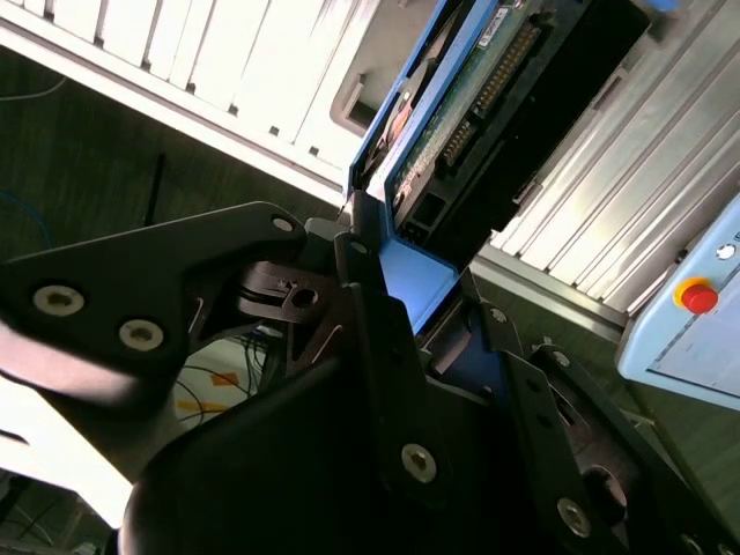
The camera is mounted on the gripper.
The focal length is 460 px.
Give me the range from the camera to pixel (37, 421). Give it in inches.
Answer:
2.6 in.
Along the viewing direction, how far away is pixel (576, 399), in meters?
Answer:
0.111 m.
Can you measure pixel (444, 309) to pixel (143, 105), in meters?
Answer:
0.385 m.
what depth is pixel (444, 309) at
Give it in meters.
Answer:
0.138 m.
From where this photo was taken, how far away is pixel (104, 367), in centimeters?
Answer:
6.2 cm.
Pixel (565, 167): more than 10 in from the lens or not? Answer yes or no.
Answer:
Yes.
